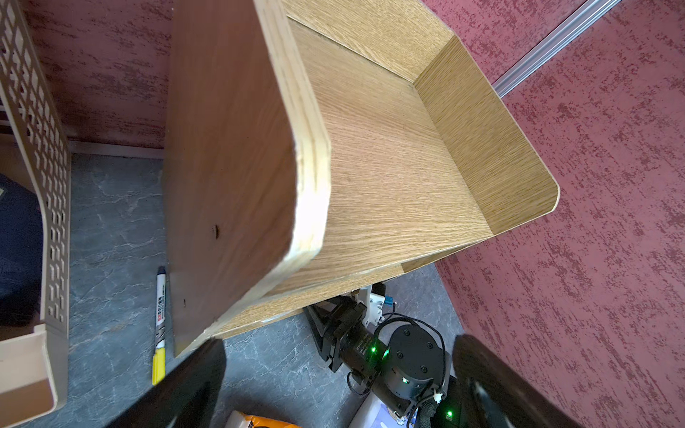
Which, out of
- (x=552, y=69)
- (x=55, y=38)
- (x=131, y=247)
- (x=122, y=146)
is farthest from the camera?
(x=552, y=69)

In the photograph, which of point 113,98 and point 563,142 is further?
point 563,142

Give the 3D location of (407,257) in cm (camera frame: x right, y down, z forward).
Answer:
(5.2, 3.2, 18.6)

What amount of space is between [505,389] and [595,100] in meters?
0.746

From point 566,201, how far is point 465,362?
2.285ft

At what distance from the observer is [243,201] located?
0.280 feet

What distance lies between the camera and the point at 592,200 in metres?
0.538

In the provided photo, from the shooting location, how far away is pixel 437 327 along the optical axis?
0.644m

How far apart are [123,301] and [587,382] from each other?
928 mm

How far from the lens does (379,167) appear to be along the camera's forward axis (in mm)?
219

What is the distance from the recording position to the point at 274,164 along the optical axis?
0.212ft

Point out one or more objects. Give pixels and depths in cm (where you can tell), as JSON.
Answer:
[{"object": "yellow-capped marker", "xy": [159, 318], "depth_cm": 33.1}, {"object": "navy booklet", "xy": [18, 241]}]

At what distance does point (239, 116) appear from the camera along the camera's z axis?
8.6 cm

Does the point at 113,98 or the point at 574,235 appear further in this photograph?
the point at 574,235

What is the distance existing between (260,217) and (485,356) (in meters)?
0.084

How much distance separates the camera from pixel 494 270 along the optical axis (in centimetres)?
69.3

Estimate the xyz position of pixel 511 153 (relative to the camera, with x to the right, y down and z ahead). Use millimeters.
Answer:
(203, -65, 283)

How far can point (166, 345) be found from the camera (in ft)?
1.067
